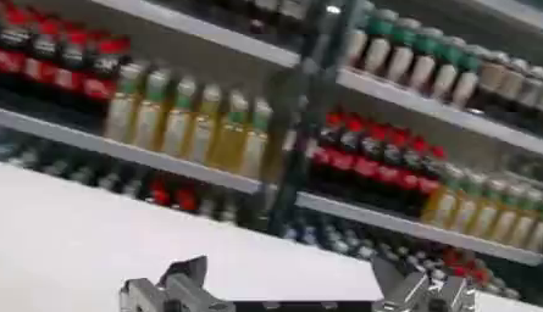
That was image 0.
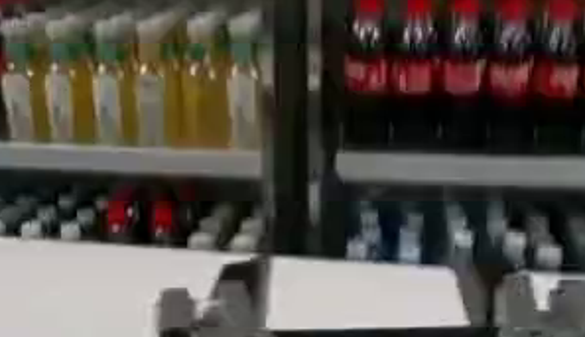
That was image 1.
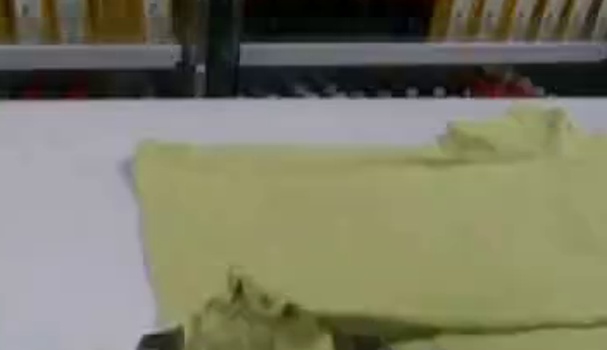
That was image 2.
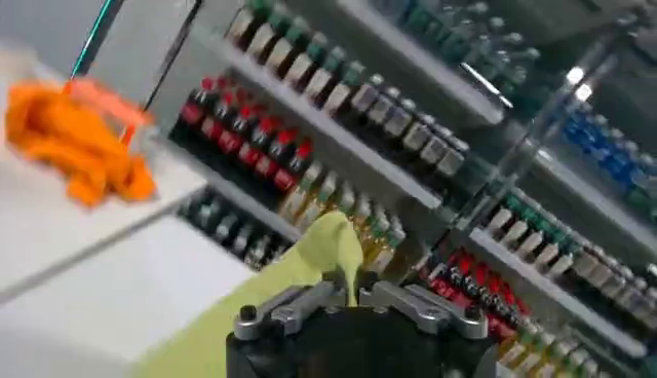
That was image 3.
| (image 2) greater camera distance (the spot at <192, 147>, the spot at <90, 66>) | the spot at <90, 66> |
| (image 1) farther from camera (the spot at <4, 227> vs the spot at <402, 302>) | the spot at <4, 227> |
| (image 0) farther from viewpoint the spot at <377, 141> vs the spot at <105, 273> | the spot at <377, 141> |
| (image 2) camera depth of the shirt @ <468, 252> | 365 mm |
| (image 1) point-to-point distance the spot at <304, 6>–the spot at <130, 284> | 515 mm |
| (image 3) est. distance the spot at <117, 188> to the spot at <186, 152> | 526 mm |
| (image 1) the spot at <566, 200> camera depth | 1172 mm |
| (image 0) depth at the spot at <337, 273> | 571 mm |
